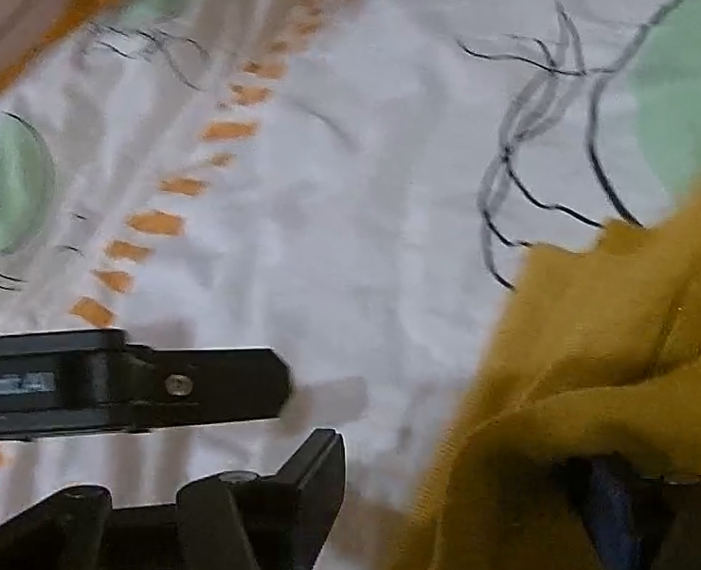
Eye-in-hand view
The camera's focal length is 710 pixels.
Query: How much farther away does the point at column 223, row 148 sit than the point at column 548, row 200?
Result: ~0.208 m
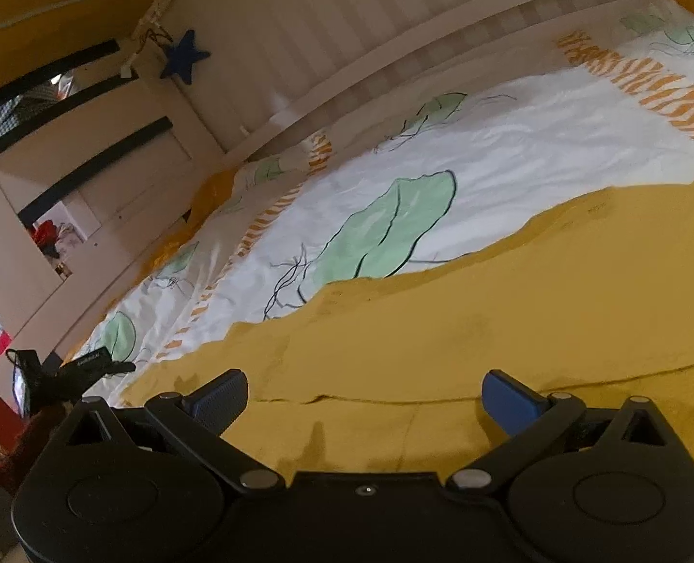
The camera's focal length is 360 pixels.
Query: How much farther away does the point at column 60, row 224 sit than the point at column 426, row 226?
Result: ~0.504 m
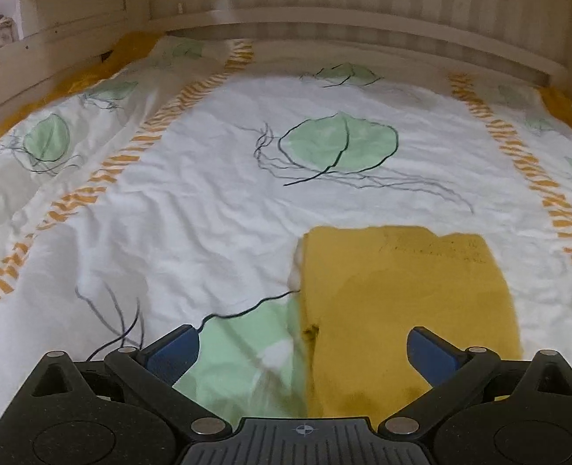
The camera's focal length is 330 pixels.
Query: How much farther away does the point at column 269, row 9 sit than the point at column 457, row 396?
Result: ~0.978 m
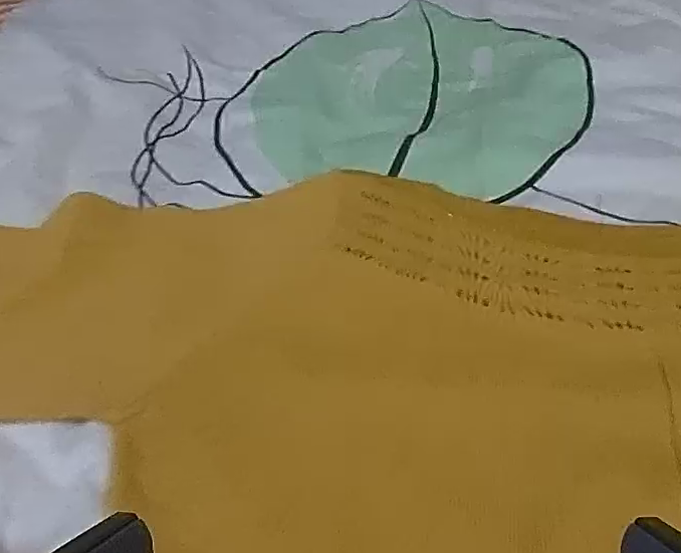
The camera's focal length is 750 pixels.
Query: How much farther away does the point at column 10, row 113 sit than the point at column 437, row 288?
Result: ~0.149 m
